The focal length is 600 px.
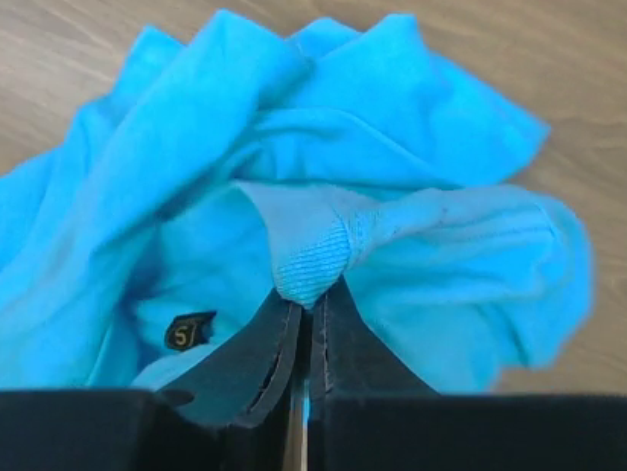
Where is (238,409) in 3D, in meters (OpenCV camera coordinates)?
(-0.009, 0.020, 0.070)

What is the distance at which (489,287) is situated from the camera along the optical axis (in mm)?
268

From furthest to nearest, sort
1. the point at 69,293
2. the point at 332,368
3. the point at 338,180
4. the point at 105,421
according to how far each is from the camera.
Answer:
the point at 338,180 → the point at 69,293 → the point at 332,368 → the point at 105,421

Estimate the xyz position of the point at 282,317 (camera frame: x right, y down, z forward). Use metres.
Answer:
(-0.006, 0.015, 0.109)

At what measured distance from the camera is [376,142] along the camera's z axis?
0.280m

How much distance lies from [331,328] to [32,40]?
27.8cm

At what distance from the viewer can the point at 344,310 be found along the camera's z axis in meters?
0.113

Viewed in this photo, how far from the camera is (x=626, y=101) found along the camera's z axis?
1.045 feet

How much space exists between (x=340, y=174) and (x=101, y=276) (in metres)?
0.116

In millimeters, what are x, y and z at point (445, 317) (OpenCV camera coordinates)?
(61, 38, 276)

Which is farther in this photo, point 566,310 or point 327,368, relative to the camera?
point 566,310

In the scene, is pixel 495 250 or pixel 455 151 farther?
pixel 455 151

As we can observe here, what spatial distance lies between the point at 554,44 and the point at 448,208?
137 millimetres

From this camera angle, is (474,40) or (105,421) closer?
(105,421)

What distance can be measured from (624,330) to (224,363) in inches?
11.81

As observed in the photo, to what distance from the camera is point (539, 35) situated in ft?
1.035

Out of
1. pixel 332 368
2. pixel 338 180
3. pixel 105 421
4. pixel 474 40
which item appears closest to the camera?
pixel 105 421

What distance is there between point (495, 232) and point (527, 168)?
0.244 feet

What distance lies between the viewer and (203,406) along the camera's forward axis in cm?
7.2

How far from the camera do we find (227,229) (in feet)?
0.883

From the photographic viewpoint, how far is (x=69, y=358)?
0.855 ft

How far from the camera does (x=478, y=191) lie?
0.872ft

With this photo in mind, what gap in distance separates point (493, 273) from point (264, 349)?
0.196 meters
